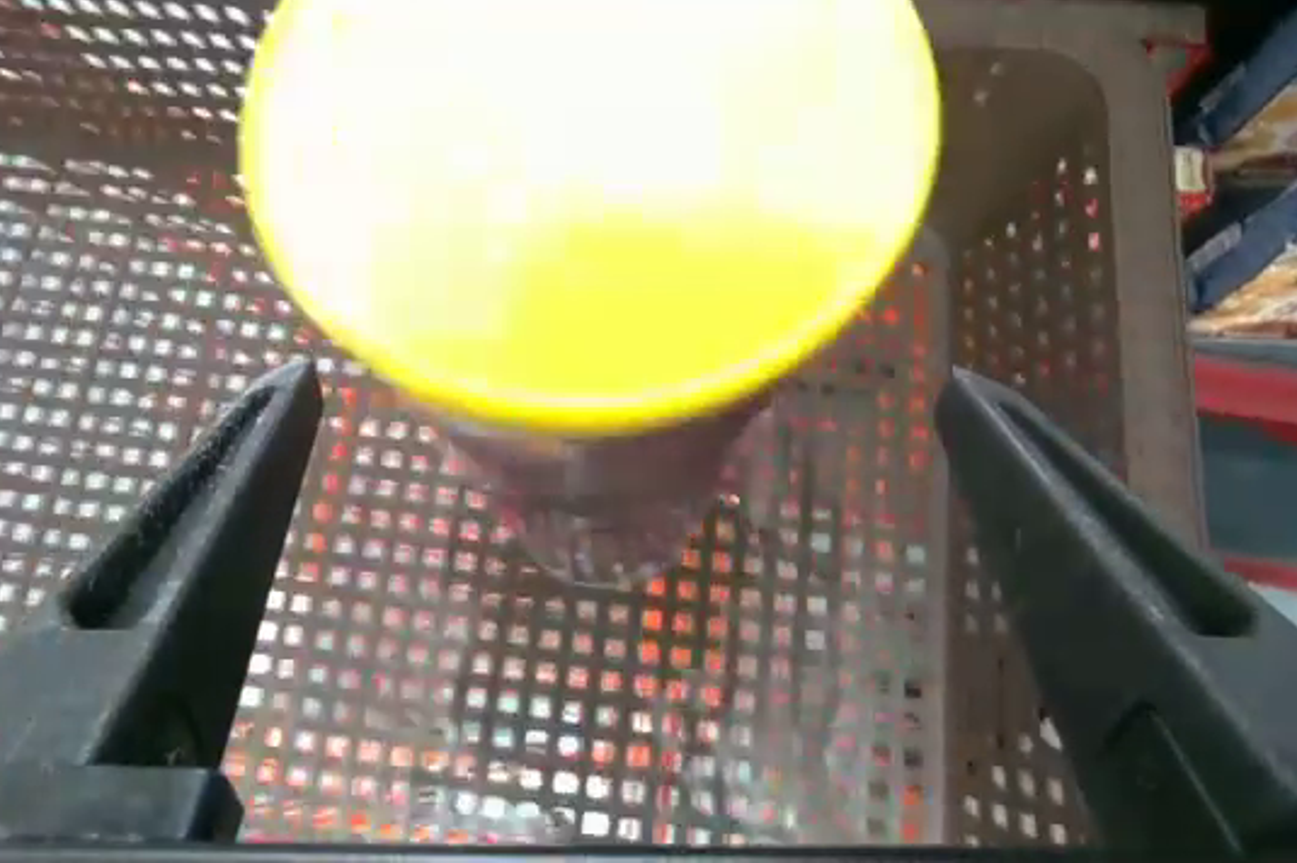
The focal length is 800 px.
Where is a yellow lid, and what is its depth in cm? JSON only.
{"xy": [590, 183], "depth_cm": 7.6}
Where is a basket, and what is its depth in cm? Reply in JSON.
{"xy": [40, 309], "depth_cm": 30.7}
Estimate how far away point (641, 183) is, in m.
0.076
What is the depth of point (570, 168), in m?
0.077
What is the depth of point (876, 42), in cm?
7.6
